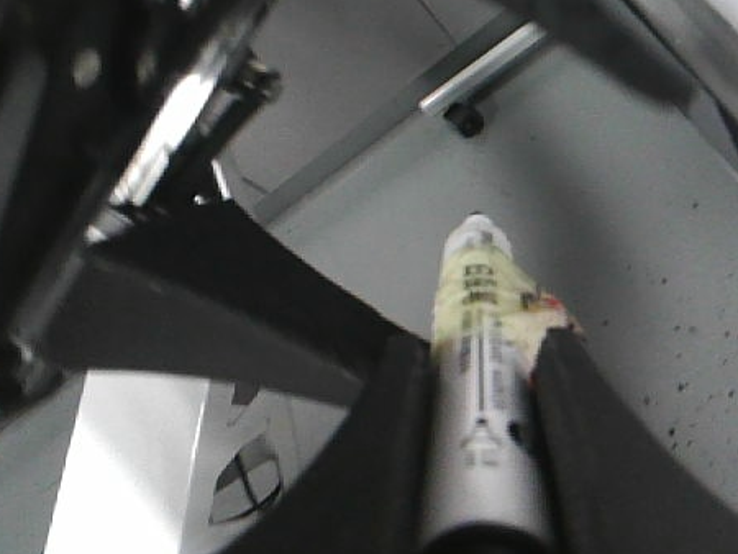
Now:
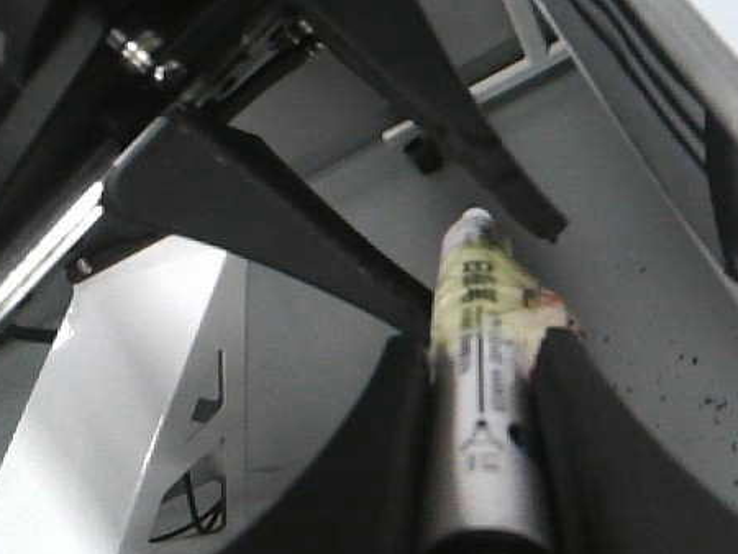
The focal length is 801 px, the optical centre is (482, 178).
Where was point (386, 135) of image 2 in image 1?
[424, 104]
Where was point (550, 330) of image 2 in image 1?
on the gripper
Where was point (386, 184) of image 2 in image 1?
[429, 155]
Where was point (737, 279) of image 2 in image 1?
out of view
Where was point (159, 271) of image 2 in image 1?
hidden
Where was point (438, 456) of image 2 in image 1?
on the gripper
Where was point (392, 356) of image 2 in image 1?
on the gripper
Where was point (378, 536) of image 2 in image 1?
on the gripper
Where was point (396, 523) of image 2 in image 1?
on the gripper
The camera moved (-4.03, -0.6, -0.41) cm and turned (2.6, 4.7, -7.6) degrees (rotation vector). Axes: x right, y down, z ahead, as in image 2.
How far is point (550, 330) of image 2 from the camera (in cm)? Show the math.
In image 1: it moves with the camera, so can't triangulate
Estimated depth: about 11.4 cm
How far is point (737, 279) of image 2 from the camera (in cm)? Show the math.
In image 1: out of view, so can't triangulate
Estimated depth: about 65.6 cm
